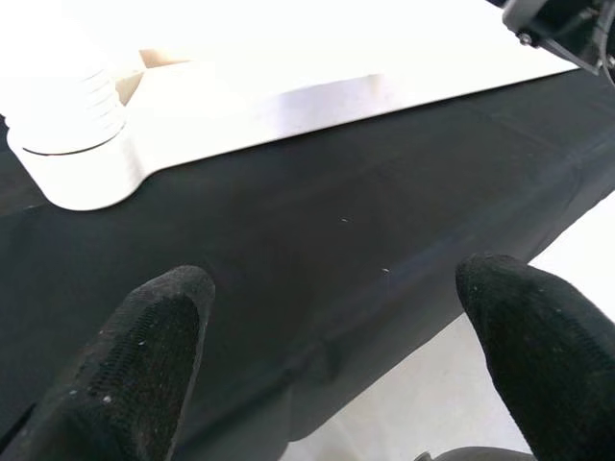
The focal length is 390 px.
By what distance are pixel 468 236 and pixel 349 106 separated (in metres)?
0.130

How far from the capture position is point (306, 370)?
7.39 inches

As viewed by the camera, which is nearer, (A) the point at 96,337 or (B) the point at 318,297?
(A) the point at 96,337

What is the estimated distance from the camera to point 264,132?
10.71 inches

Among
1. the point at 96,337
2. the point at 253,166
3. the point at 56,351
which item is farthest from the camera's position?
the point at 253,166

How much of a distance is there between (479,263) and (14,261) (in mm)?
214

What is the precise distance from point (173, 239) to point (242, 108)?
10.1 centimetres

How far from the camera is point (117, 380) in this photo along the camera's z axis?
6.0 centimetres

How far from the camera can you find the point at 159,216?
0.736 ft

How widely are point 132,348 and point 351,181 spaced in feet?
0.694

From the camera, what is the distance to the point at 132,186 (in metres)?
0.230

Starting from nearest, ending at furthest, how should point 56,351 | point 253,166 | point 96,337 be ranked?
point 96,337 → point 56,351 → point 253,166

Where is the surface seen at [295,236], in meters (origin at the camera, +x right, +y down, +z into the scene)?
(-0.009, 0.003, 0.224)

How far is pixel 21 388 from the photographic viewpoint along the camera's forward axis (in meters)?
0.153

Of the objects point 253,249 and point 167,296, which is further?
point 253,249

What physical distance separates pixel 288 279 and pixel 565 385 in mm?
150

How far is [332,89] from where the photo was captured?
0.921 feet

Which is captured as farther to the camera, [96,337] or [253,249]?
[253,249]

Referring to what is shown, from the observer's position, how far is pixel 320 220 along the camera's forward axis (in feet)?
0.768

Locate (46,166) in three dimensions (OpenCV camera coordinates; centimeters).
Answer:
(-13.5, -3.3, 19.8)

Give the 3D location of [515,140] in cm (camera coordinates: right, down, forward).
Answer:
(16.7, -7.4, 31.7)

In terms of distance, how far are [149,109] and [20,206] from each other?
0.299ft

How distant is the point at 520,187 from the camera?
0.282 metres
